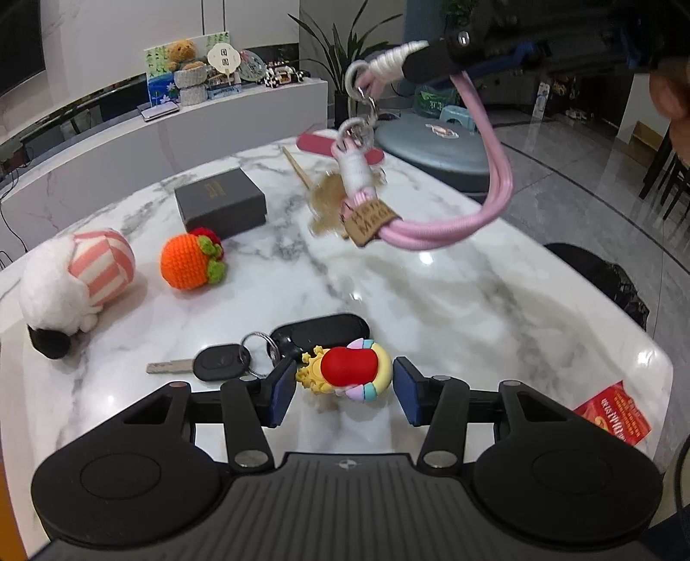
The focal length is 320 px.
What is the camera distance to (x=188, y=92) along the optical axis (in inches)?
40.03

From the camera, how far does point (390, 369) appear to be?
150mm

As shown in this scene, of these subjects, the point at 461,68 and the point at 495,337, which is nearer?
the point at 461,68

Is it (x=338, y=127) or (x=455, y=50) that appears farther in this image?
(x=338, y=127)

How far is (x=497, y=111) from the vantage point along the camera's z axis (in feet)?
7.54

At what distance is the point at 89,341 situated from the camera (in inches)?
7.53

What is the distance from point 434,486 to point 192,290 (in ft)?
0.76

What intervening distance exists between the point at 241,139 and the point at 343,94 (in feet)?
1.93

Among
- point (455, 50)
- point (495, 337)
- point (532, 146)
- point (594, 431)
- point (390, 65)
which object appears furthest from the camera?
point (532, 146)

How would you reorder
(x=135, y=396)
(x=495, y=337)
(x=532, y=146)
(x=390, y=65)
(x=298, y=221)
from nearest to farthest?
1. (x=390, y=65)
2. (x=135, y=396)
3. (x=495, y=337)
4. (x=298, y=221)
5. (x=532, y=146)

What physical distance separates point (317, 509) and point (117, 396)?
19.5 cm

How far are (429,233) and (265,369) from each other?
5.05 inches

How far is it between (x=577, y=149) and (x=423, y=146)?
2554 mm

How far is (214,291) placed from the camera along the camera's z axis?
0.23 metres

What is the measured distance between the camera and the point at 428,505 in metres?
0.04

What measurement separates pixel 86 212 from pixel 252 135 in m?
0.77

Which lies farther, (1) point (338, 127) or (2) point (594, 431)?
(1) point (338, 127)

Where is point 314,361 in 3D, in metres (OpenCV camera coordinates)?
(-0.016, 0.036, 0.156)

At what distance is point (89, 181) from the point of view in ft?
2.85

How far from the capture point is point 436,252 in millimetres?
274

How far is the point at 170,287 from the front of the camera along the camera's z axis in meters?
0.23

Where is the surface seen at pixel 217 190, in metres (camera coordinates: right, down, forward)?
(-0.120, -0.091, 0.273)

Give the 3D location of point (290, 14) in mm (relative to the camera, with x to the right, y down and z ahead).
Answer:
(-273, -1336, 1127)
